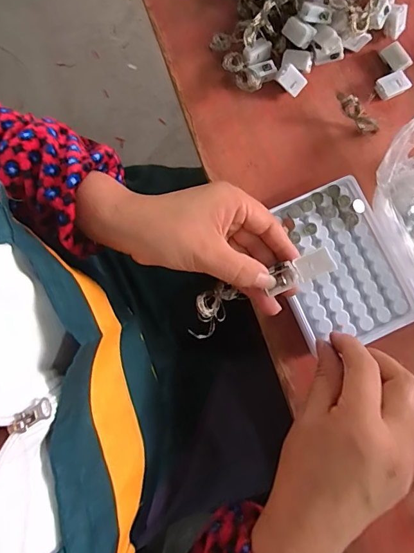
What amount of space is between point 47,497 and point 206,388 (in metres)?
0.239

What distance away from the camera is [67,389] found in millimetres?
266

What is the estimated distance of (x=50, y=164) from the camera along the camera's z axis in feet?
0.938

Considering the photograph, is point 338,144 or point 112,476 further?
point 338,144

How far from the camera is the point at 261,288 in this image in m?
0.312

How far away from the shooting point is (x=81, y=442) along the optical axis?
11.20 inches

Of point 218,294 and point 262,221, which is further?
point 218,294

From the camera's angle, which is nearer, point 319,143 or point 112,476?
point 112,476

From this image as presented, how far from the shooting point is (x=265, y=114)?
360 mm

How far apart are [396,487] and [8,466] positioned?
0.227 m

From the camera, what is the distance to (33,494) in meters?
0.258

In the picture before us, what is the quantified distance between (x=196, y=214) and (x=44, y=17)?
0.890 meters

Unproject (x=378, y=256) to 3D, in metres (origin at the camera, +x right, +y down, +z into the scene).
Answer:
(0.146, -0.023, 0.351)

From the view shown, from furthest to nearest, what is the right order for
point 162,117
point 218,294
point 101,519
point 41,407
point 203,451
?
point 162,117 > point 203,451 > point 218,294 > point 101,519 > point 41,407

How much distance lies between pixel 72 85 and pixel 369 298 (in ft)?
2.775

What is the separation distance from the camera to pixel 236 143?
0.361m

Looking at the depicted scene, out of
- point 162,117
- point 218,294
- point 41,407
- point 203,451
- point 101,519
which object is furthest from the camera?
point 162,117

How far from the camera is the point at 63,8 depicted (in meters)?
0.846

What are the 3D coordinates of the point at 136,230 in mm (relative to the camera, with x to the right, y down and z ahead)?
(-48, -36, 278)

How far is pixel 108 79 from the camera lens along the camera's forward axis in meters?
0.879

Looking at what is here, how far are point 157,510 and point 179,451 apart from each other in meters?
0.053

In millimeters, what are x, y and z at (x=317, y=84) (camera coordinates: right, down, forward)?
(106, -186, 358)

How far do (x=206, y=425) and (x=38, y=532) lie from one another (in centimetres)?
24.0
